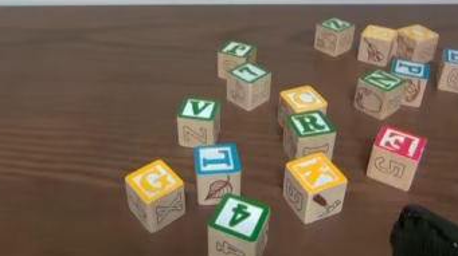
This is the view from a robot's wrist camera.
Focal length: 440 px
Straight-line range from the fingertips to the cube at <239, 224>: 0.176 meters.
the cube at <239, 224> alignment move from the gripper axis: 0.038 meters to the right, 0.120 meters down.
